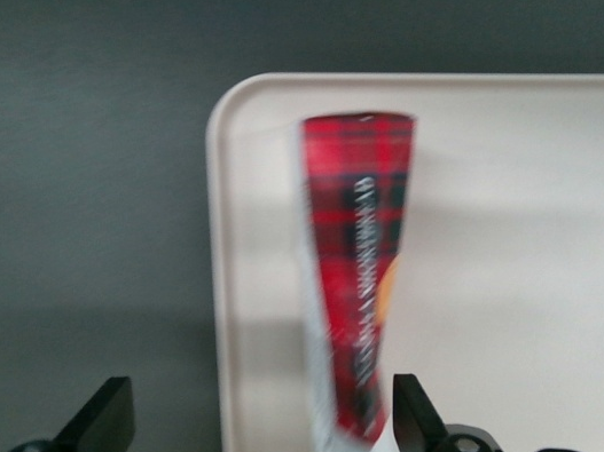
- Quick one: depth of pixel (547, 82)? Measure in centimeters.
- 26.5 centimeters
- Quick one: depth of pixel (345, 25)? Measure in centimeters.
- 24.8 centimeters
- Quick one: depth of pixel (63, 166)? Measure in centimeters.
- 24.3 centimeters
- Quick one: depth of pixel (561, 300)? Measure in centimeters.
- 28.9 centimeters
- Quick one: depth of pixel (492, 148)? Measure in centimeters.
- 26.7 centimeters
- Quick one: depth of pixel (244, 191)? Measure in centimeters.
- 25.4 centimeters
